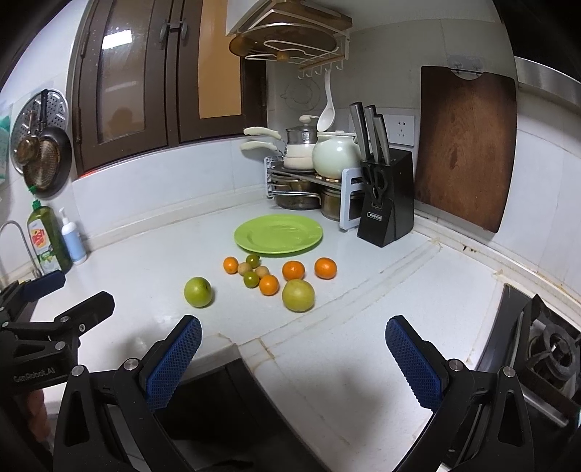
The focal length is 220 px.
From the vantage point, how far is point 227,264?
0.43 meters

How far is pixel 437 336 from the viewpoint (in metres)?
0.28

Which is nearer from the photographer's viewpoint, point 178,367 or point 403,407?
point 178,367

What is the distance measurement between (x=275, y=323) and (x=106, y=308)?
24.4 cm

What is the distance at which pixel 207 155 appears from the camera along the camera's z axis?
68.0cm

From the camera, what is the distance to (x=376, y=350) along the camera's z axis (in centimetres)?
26.9

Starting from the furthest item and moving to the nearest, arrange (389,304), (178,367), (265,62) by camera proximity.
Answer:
(265,62) → (389,304) → (178,367)

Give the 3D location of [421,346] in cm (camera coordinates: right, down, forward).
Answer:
(5.5, 4.1, 7.8)

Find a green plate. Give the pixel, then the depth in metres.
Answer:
(279,235), 0.567 metres

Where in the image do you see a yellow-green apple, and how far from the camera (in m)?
(298, 295), 0.326 m

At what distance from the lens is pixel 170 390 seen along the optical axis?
69 millimetres

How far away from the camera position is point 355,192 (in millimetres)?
556

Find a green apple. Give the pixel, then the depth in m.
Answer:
(198, 291), 0.331 m

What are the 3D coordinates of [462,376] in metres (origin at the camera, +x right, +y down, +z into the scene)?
(0.063, 0.048, 0.056)

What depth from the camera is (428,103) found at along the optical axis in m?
0.40

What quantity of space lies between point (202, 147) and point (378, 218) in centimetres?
59.7

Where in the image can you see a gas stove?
(545, 349)

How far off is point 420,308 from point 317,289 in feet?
0.61

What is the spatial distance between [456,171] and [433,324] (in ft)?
1.24

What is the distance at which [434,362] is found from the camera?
0.221ft
